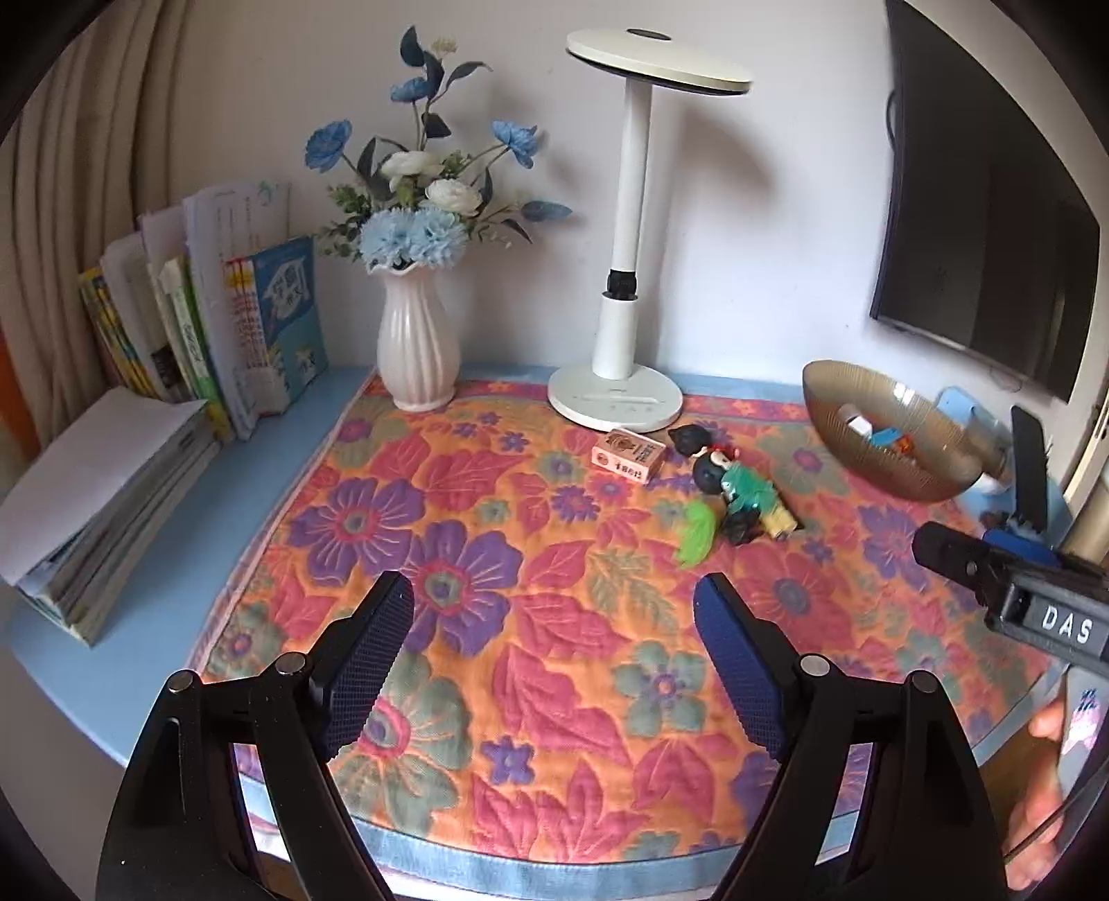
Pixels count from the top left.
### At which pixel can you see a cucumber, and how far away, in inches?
The camera can't see the cucumber from here.

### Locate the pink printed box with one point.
column 628, row 455

